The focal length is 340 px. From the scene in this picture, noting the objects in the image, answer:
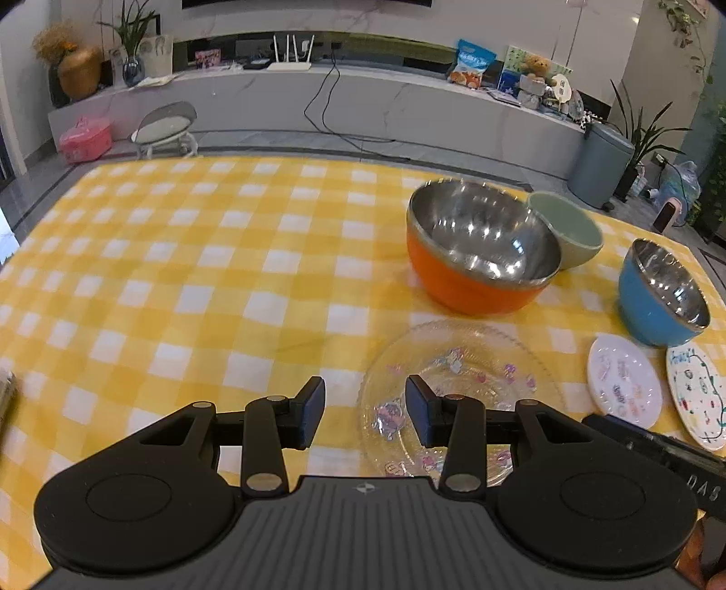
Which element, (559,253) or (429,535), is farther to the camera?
(559,253)

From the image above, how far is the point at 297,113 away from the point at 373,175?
1226mm

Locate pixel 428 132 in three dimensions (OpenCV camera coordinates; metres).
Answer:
(0.294, -0.785, 1.404)

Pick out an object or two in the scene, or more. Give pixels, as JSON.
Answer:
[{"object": "glass plate", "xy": [463, 363]}]

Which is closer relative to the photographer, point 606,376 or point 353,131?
point 606,376

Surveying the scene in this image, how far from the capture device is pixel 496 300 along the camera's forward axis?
216 millimetres

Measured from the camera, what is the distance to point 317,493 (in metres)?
0.056

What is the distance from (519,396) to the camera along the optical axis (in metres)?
0.219

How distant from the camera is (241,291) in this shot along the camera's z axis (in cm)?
25.2

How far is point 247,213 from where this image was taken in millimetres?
318

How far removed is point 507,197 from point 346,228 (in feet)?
0.500

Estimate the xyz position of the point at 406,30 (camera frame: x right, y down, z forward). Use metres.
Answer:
(0.200, -1.303, 1.221)

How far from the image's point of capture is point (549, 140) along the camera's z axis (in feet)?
4.408

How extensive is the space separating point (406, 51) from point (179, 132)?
3.678 ft

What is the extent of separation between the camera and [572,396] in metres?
0.222

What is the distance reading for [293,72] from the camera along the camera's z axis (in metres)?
1.196

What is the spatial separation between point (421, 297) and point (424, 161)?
4.064ft

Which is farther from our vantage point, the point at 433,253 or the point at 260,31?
the point at 260,31
